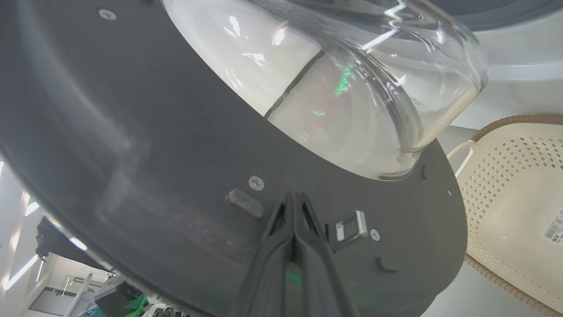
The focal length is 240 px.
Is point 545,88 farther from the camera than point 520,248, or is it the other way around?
Point 520,248
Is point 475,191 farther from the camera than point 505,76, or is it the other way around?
Point 475,191
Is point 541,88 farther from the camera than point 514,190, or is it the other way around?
Point 514,190
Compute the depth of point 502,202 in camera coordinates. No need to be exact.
40 centimeters
